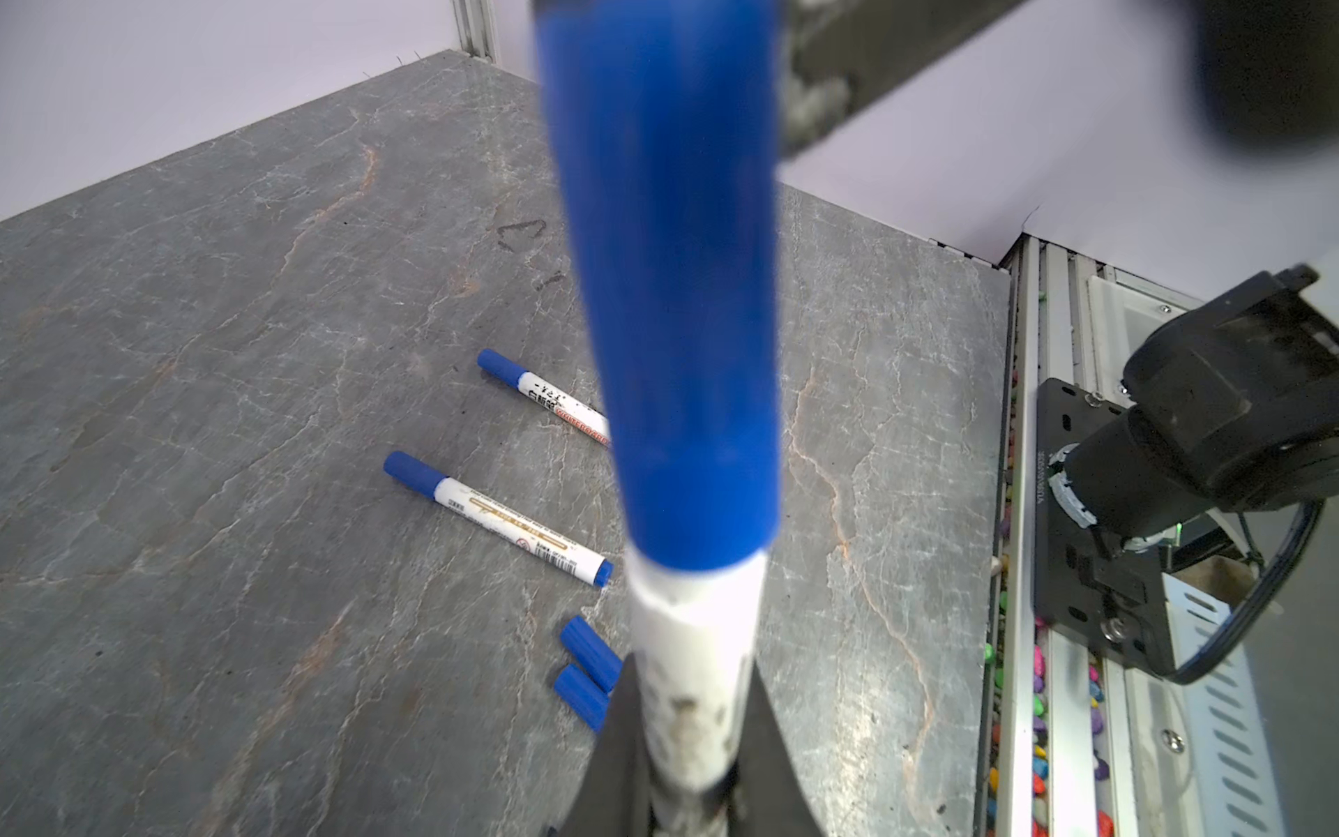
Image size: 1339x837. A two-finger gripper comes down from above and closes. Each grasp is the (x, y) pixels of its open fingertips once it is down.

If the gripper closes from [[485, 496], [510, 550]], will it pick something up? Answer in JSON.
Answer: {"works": false, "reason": "too_narrow"}

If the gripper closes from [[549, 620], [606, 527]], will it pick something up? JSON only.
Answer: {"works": false, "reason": "off_balance"}

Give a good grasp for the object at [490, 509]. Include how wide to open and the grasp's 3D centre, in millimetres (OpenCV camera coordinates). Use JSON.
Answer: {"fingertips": [[476, 552], [516, 495]], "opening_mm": 35, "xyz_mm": [-98, 56, 256]}

